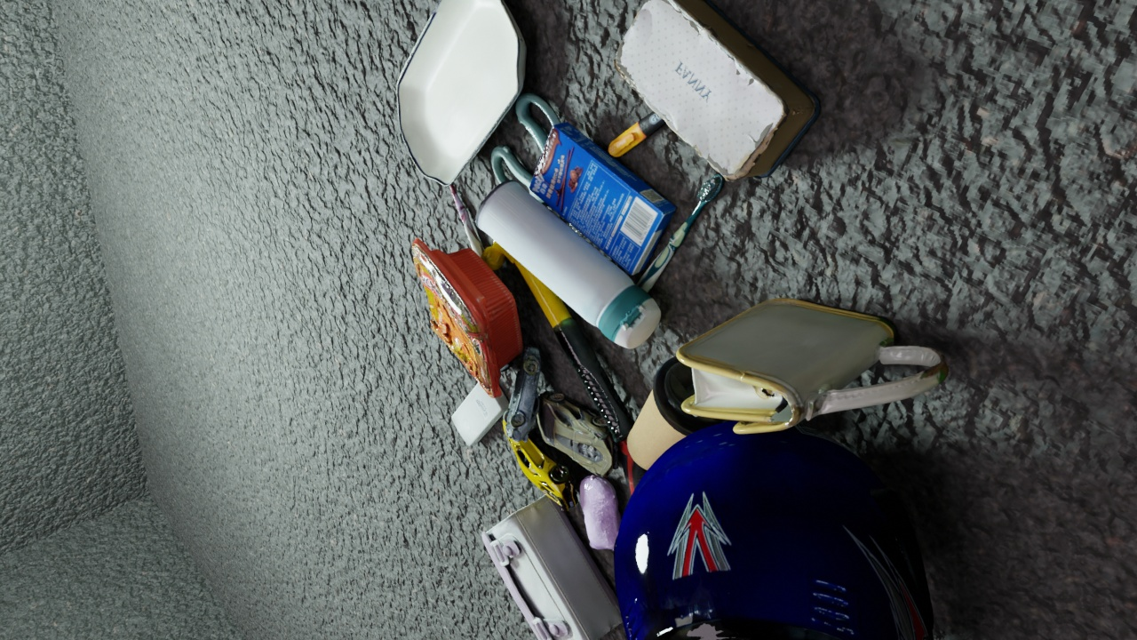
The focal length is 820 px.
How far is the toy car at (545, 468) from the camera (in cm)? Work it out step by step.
Opposite edges: (508, 441), (574, 497)
Physical size ≈ 11.4 cm
Apparent size = √((574 - 508)² + (497 - 441)²) = 87 px
Distance = focal length · physical size / apparent size = 820 · 11.4 / 87 = 107.4 cm
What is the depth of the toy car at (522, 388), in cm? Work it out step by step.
Opposite edges: (527, 347), (518, 441)
Physical size ≈ 11.9 cm
Apparent size = √((527 - 518)² + (441 - 347)²) = 94 px
Distance = focal length · physical size / apparent size = 820 · 11.9 / 94 = 103.8 cm
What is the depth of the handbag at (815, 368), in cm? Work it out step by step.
Opposite edges: (684, 412), (933, 349)
Physical size ≈ 20.4 cm
Apparent size = √((933 - 684)² + (412 - 349)²) = 257 px
Distance = focal length · physical size / apparent size = 820 · 20.4 / 257 = 65.1 cm
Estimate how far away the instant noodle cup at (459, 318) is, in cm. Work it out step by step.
Opposite edges: (415, 239), (514, 359)
Physical size ≈ 19.6 cm
Apparent size = √((514 - 415)² + (359 - 239)²) = 156 px
Distance = focal length · physical size / apparent size = 820 · 19.6 / 156 = 103.0 cm
